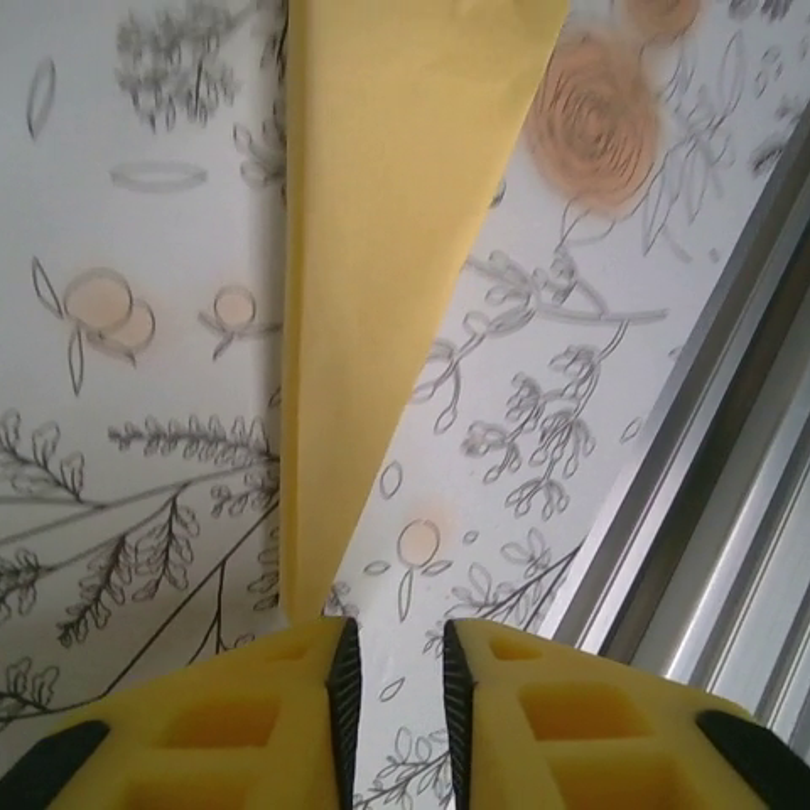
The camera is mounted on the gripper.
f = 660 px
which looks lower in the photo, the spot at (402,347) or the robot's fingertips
the robot's fingertips
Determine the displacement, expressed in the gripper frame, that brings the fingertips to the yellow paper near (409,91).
right: 0.001 m; up: 0.071 m; forward: 0.062 m
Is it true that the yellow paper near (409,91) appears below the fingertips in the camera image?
no
